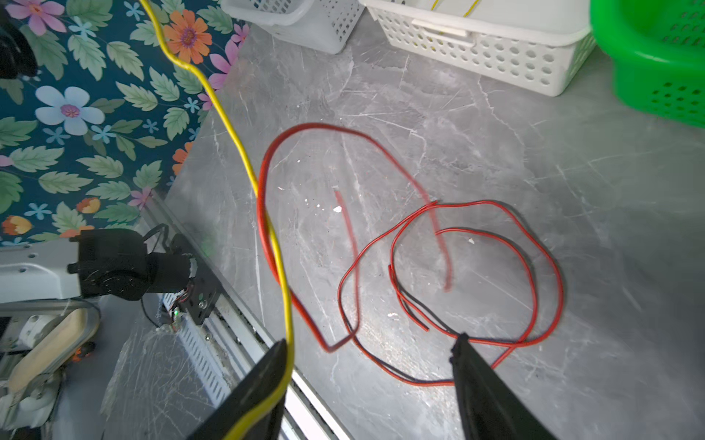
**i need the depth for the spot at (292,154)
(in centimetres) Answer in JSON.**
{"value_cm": 41.8}

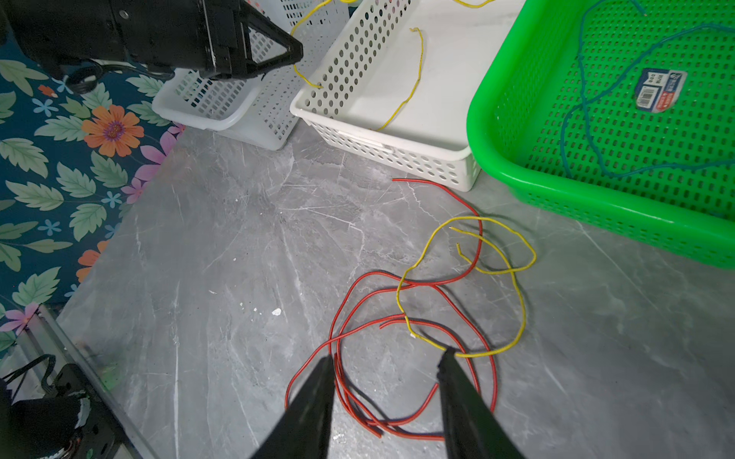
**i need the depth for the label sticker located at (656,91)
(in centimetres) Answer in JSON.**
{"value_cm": 26.0}

